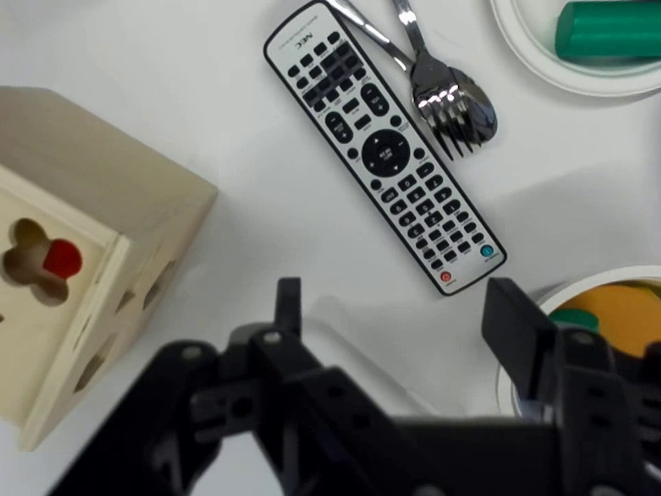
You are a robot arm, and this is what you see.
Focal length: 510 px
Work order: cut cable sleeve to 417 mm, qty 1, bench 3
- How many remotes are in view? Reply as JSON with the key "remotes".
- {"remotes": 1}
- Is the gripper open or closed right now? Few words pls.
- It's open
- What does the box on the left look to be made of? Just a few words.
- Light wood
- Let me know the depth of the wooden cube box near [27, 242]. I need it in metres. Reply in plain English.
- The camera is 0.239 metres from the wooden cube box near [27, 242].
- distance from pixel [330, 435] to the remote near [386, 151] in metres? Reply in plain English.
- My estimate is 0.252 metres.
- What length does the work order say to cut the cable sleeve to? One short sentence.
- The cable sleeve should be cut to 417 mm.
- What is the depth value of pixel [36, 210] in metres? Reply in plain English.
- 0.221 metres, roughly.
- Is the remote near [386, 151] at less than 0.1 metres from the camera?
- no
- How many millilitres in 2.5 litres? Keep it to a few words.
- 2500 millilitres
